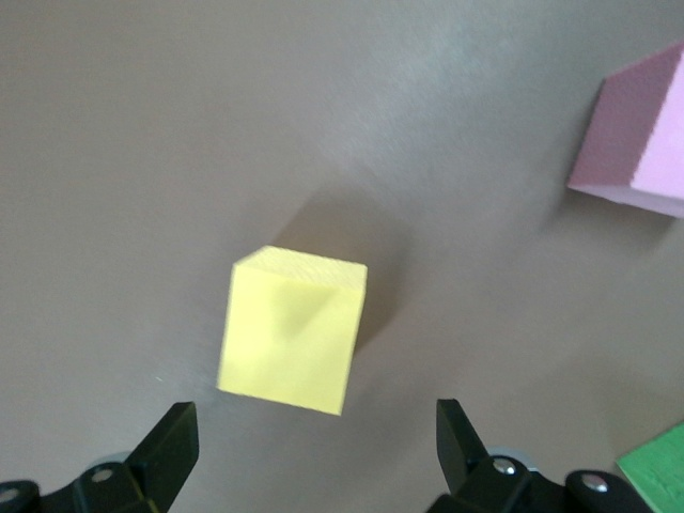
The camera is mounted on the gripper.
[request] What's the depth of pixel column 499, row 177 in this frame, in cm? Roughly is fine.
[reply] 23 cm
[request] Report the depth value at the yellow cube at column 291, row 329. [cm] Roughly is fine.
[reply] 19 cm
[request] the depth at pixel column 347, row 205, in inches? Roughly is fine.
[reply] 9 in
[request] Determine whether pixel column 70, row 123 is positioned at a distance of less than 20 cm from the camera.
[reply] no
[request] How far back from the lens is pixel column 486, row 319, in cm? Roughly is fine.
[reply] 24 cm
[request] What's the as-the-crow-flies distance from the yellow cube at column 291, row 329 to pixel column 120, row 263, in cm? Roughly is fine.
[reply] 13 cm
